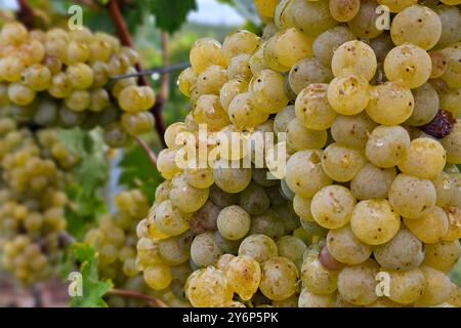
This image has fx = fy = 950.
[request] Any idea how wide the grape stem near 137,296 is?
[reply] 0.3 cm
